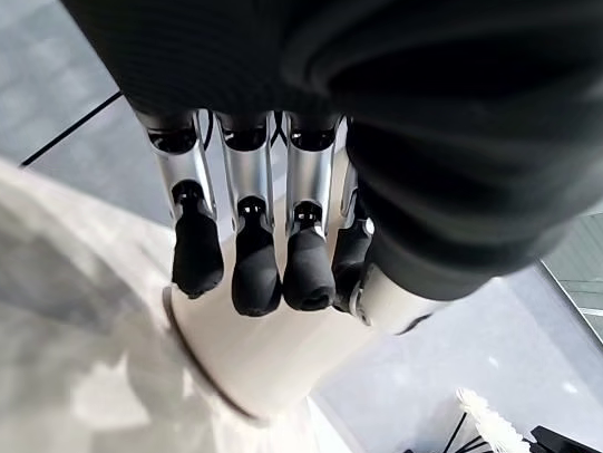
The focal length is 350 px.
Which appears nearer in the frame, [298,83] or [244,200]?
[298,83]

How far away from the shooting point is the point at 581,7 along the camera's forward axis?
0.039 meters

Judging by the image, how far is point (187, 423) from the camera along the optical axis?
149 mm

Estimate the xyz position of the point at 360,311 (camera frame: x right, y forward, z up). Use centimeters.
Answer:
(2.0, 11.9, -3.0)

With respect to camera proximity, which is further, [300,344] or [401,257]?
[300,344]

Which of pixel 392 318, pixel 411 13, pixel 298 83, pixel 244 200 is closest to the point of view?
pixel 411 13

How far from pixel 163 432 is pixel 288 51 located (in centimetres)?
14.6

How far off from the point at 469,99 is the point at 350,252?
0.271 ft

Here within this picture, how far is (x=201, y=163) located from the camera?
0.424 ft

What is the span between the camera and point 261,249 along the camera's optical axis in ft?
0.407

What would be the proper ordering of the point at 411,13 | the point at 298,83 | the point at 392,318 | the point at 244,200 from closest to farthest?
the point at 411,13 < the point at 298,83 < the point at 392,318 < the point at 244,200

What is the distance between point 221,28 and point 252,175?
7.9 centimetres

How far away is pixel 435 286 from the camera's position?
0.275 feet

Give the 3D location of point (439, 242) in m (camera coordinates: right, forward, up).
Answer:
(0.028, 0.071, -0.003)

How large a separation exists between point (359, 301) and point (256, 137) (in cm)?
6.8

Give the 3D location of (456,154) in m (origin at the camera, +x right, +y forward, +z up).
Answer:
(0.024, 0.057, 0.011)

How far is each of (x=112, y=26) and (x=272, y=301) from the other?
0.274ft

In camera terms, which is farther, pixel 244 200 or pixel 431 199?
pixel 244 200

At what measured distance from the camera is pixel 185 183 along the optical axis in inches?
5.03

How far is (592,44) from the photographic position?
0.042 metres

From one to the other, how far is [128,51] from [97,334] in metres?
0.128

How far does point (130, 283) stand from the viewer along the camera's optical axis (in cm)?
19.8

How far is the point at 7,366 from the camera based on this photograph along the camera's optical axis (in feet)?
0.359
